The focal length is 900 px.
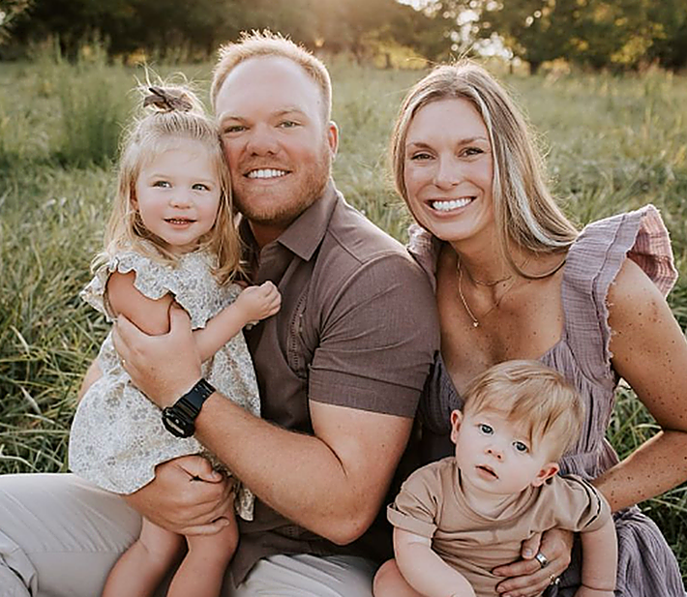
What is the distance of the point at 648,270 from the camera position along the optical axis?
246 cm

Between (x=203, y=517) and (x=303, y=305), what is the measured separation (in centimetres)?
63

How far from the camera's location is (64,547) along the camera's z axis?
102 inches

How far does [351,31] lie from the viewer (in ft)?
83.6

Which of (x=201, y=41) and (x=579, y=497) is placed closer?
(x=579, y=497)

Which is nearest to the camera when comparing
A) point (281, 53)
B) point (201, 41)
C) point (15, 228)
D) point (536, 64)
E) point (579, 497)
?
point (579, 497)

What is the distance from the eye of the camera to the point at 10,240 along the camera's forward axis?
5.18 metres

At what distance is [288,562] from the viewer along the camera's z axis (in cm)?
243

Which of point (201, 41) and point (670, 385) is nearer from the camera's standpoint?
point (670, 385)

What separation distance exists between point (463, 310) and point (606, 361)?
1.47 feet

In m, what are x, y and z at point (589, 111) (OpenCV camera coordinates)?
(2.59, -1.97, 9.52)

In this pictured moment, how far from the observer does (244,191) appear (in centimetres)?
264

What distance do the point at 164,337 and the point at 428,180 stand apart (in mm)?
811

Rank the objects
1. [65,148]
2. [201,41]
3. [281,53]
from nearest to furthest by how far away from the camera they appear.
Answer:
[281,53], [65,148], [201,41]

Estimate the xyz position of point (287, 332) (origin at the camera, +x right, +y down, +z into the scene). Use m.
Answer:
(-0.15, 0.09, 2.47)

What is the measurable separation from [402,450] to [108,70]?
827 cm

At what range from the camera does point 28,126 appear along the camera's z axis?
8.39m

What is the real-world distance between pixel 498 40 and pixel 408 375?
83.8 ft

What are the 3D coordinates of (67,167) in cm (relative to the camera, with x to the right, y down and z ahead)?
(-225, -106, 735)

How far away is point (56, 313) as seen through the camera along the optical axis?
4527 millimetres

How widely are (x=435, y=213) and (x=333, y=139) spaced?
0.56m

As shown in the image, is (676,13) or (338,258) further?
(676,13)

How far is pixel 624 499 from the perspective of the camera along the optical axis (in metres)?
2.42
